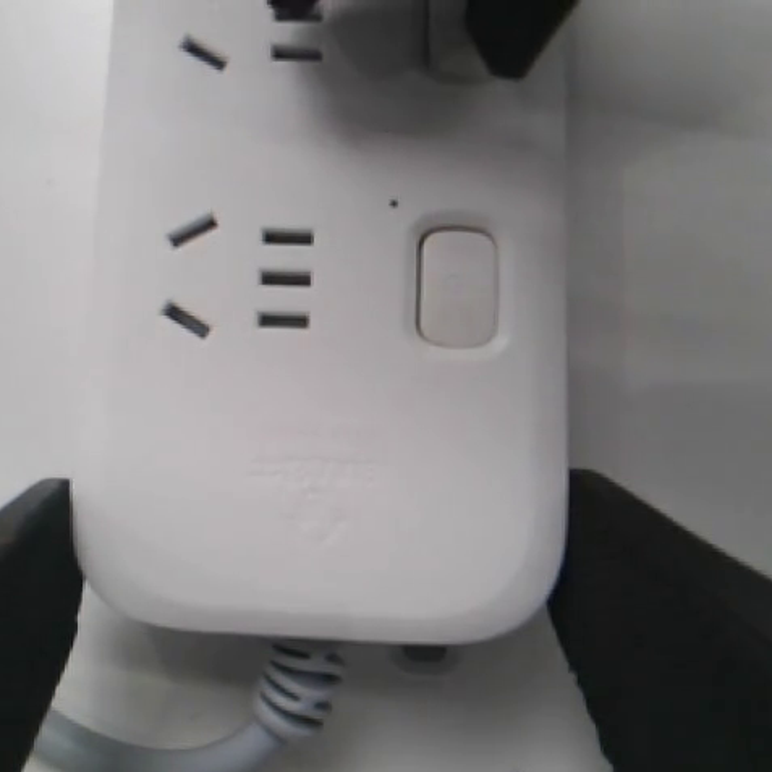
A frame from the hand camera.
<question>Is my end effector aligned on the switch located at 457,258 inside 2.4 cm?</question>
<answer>No.</answer>
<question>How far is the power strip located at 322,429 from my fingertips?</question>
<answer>2.3 cm, roughly.</answer>
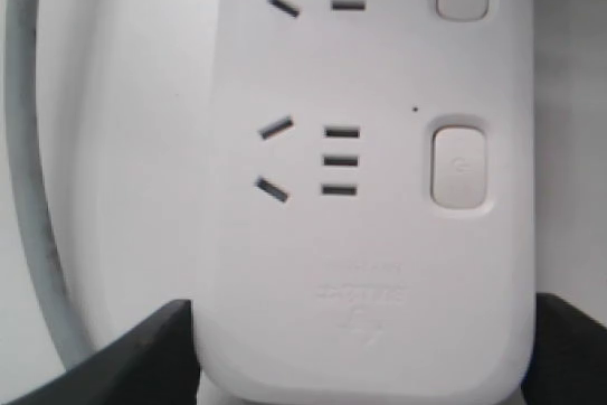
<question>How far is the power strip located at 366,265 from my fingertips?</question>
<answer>2.3 cm, roughly.</answer>
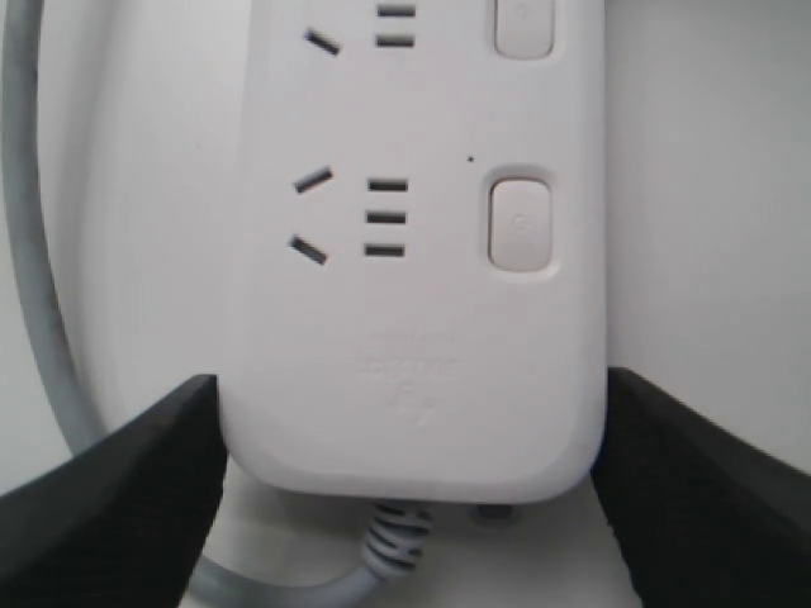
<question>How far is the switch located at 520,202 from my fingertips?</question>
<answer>5.0 cm, roughly.</answer>
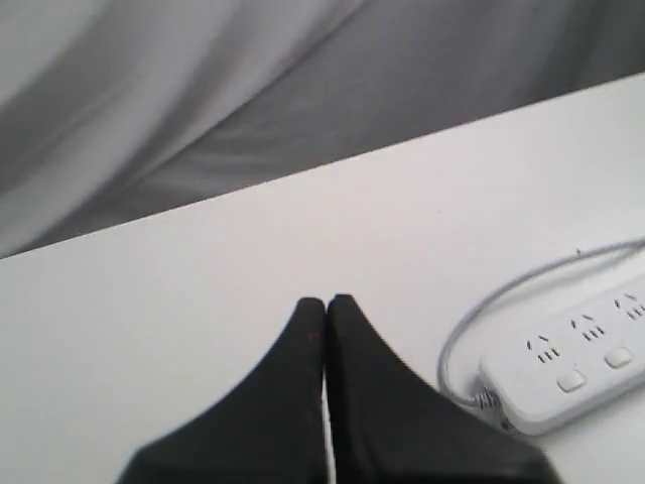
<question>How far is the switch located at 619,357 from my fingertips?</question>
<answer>34.5 cm, roughly.</answer>
